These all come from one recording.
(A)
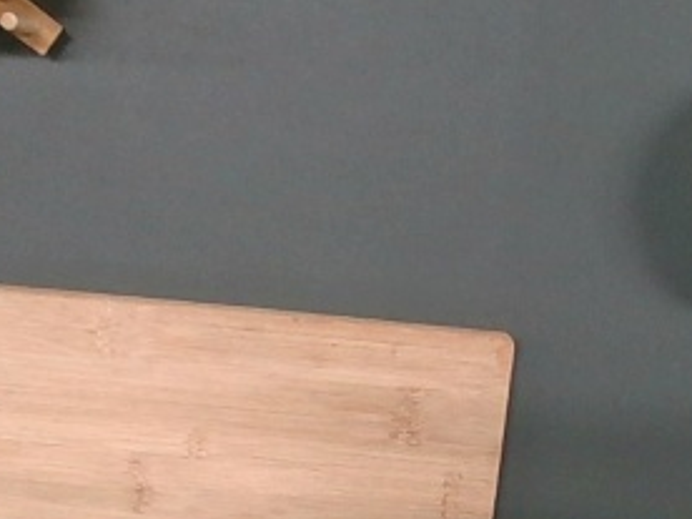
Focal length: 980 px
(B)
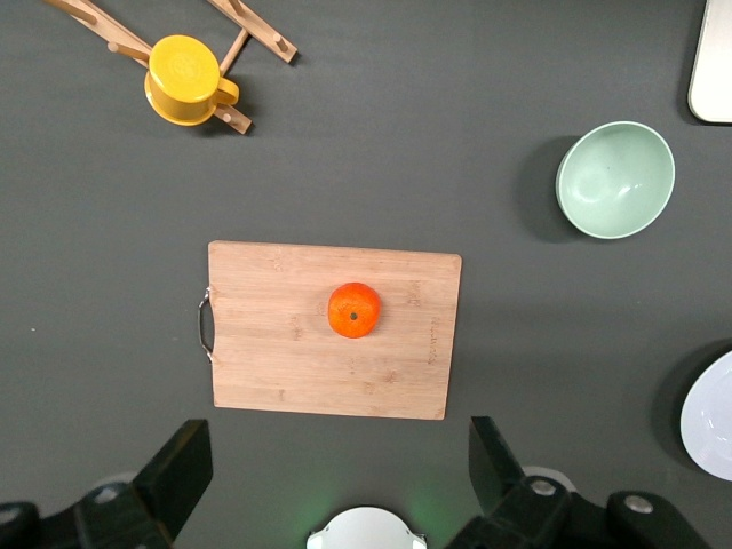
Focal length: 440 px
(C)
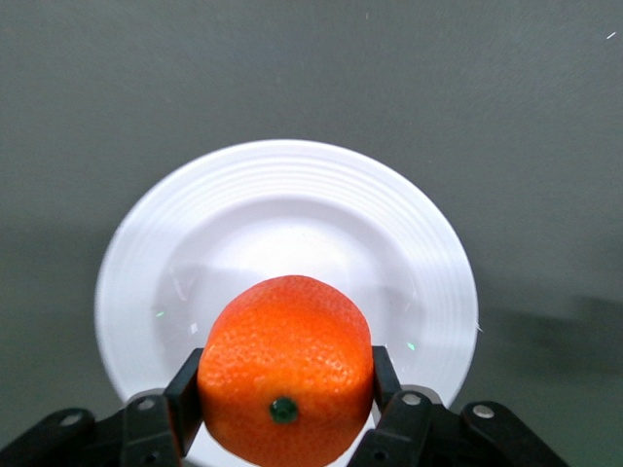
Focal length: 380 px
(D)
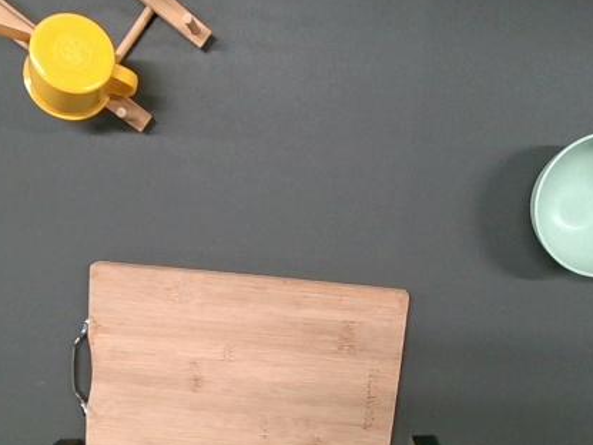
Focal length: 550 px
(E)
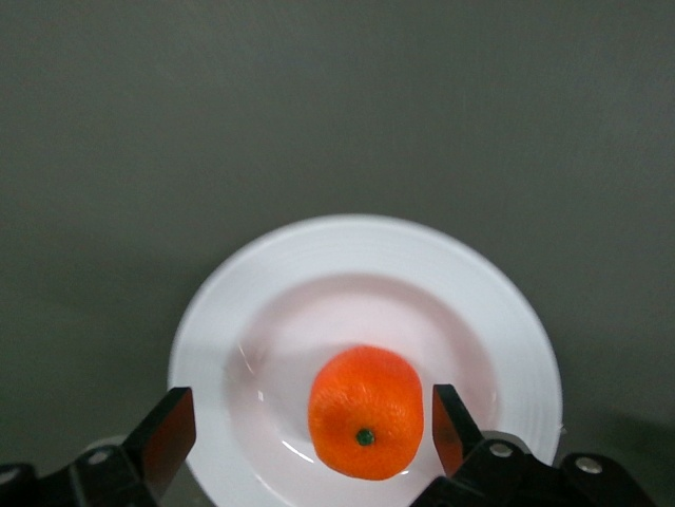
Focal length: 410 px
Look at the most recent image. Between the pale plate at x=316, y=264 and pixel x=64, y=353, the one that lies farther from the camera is pixel x=64, y=353.
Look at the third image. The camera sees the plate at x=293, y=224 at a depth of 8.8 in.
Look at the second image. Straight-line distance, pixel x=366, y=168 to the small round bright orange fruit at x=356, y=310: 7.1 in.
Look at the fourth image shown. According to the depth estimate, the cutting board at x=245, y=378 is 22.6 in from the camera.
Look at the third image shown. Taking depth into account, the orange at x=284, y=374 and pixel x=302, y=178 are 4.8 in apart.
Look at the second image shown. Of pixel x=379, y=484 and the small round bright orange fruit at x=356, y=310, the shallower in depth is the small round bright orange fruit at x=356, y=310.
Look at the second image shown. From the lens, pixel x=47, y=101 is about 21.5 in away.
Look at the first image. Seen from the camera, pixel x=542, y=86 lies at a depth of 22.2 in.
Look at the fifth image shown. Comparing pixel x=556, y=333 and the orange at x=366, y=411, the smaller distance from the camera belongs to the orange at x=366, y=411.
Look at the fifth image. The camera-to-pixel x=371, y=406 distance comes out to 8.3 in.
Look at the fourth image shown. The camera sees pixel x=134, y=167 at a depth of 22.4 in.
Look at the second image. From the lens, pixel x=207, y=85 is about 17.8 in away.
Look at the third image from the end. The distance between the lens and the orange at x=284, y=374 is 4.7 in.
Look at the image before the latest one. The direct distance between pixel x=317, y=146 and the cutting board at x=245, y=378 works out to 9.9 in.
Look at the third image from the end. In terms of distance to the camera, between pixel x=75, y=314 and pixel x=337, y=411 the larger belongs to pixel x=75, y=314.
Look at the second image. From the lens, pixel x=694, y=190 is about 22.3 in away.
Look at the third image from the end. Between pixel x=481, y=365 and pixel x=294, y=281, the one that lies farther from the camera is pixel x=481, y=365.
